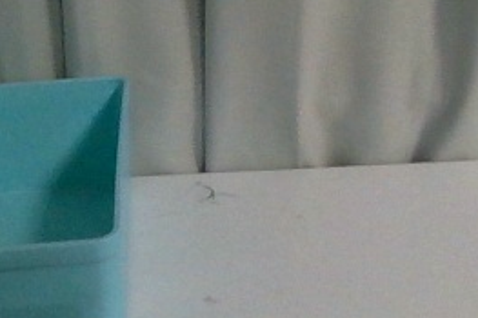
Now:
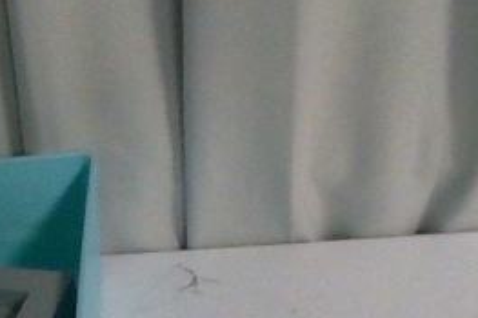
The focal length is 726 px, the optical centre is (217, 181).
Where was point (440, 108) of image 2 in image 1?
[429, 45]
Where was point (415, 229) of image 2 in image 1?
[409, 158]
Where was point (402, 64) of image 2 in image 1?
[394, 3]
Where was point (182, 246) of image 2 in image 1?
[201, 169]
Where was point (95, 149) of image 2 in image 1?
[128, 76]
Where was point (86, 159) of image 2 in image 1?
[120, 81]
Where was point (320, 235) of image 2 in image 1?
[324, 161]
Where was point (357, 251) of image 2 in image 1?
[356, 175]
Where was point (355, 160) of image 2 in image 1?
[354, 93]
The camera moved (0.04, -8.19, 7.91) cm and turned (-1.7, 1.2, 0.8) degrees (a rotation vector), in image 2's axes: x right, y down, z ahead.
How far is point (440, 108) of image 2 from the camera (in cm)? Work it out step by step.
In image 1: (429, 45)
Lens distortion: small
Corrected for the turn = (429, 45) rotated by (1.7, -1.2, -0.8) degrees = (412, 21)
Shift in y = 21 - 108 = -87 px
Pixels from centre = 21 - 181 = -160 px
Depth = (focal length * move down - pixels from centre * move ahead) / shift = (726 * (-8.19) - (-160) * 7.91) / (-87) = (-5945.94 - (-1265.6)) / (-87) = -4680.34 / (-87) = 53.8 cm
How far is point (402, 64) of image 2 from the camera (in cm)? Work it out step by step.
In image 1: (394, 3)
Lens distortion: small
Corrected for the turn = (394, 3) rotated by (1.7, -1.2, -0.8) degrees = (377, -21)
Shift in y = -21 - 64 = -85 px
Pixels from centre = -21 - 181 = -202 px
Depth = (focal length * move down - pixels from centre * move ahead) / shift = (726 * (-8.19) - (-202) * 7.91) / (-85) = (-5945.94 - (-1597.82)) / (-85) = -4348.12 / (-85) = 51.2 cm
